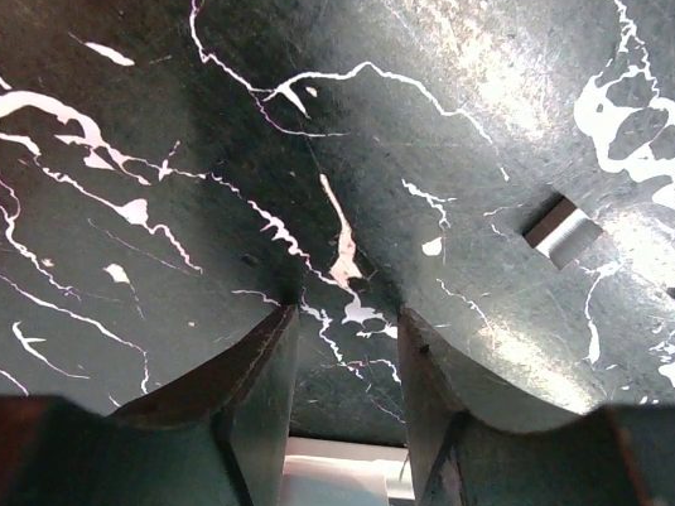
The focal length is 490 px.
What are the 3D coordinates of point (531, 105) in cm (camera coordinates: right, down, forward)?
(5.0, -3.8, 12.3)

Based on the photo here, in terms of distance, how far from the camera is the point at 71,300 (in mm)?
145

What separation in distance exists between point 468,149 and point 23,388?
0.513ft

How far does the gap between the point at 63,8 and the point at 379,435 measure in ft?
0.527

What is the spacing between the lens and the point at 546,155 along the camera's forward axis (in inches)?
5.14

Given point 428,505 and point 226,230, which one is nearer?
point 428,505

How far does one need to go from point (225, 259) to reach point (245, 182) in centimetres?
2.4

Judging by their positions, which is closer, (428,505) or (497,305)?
(428,505)

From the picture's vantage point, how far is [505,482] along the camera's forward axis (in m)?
0.052

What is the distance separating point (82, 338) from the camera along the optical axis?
152 mm

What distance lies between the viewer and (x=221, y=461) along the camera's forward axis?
0.216ft

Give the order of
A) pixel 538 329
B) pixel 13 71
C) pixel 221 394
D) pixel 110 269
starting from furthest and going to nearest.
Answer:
1. pixel 538 329
2. pixel 110 269
3. pixel 13 71
4. pixel 221 394

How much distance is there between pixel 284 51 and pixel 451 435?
3.54 inches

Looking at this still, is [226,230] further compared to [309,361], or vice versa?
[309,361]

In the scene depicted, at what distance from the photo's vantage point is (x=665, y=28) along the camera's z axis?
4.56 inches

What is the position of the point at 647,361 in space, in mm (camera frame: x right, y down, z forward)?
(111, 39, 172)

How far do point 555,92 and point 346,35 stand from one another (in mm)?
55

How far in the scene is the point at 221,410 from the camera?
7.2 cm

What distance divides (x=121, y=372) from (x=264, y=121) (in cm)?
9.5

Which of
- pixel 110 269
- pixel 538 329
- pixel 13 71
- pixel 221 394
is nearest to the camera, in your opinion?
pixel 221 394

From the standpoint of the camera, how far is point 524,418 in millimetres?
67

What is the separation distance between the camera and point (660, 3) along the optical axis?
113 mm

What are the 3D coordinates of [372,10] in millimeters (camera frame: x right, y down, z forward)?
(8, -55, 111)
